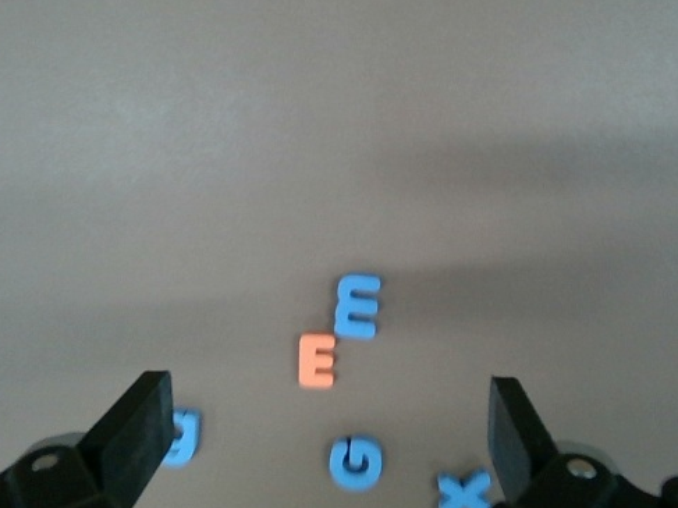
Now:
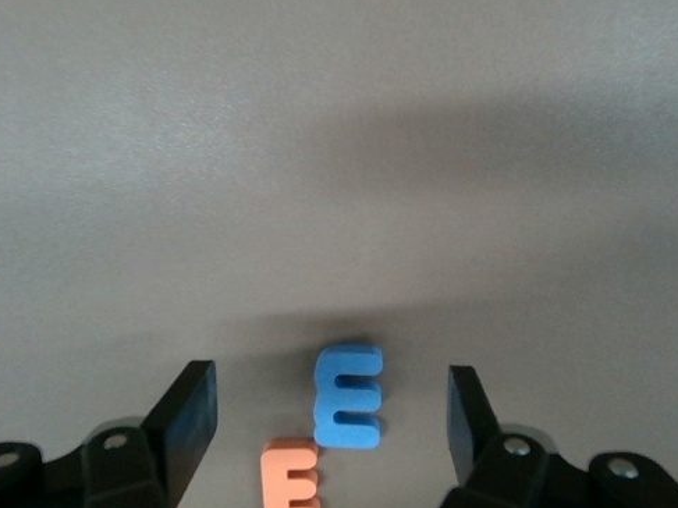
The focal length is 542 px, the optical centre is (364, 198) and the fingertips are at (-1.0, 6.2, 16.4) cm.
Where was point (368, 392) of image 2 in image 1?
[370, 303]
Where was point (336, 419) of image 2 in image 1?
[350, 319]
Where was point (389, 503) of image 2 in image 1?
[378, 376]
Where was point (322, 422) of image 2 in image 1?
[340, 321]
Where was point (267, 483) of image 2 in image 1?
[302, 355]
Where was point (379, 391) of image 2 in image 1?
[377, 303]
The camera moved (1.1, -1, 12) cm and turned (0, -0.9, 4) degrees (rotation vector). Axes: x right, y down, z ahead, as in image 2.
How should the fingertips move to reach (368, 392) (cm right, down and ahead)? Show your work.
In image 1: (370, 303)
Lens distortion: small
Without the rotation = (370, 303) rotated by (0, 0.9, -4) degrees = (386, 302)
Shift in y = 302 - 392 = -90 px
Pixels from centre = 302 - 198 = 104 px
Depth = (focal length * move down - pixels from centre * move ahead) / shift = (542 * (-1) - 104 * 12) / (-90) = (-542 - 1248) / (-90) = -1790 / (-90) = 19.9 cm
Right of the camera = (x - centre x) * depth / focal length = (368 - 364) * 19.9 / 542 = 0.1 cm
Down from the camera = (y - centre y) * depth / focal length = (392 - 198) * 19.9 / 542 = 7.1 cm
Offset = (right, down, depth) - fingertips = (0.1, 7.1, 19.9) - (-1.0, 6.2, 16.4) = (1.1, 0.9, 3.5) cm
Between the fingers? no
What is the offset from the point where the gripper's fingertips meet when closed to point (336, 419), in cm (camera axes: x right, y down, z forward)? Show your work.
In image 1: (350, 319)
Lens distortion: small
Without the rotation = (350, 319) rotated by (0, 0.9, -4) degrees = (367, 319)
Shift in y = 319 - 419 = -100 px
Pixels from centre = 319 - 198 = 121 px
Depth = (focal length * move down - pixels from centre * move ahead) / shift = (542 * (-1) - 121 * 12) / (-100) = (-542 - 1452) / (-100) = -1994 / (-100) = 19.9 cm
Right of the camera = (x - centre x) * depth / focal length = (336 - 364) * 19.9 / 542 = -1.0 cm
Down from the camera = (y - centre y) * depth / focal length = (419 - 198) * 19.9 / 542 = 8.1 cm
Offset = (right, down, depth) - fingertips = (-1.0, 8.1, 19.9) - (-1.0, 6.2, 16.4) = (0.0, 1.9, 3.5) cm
Between the fingers? no
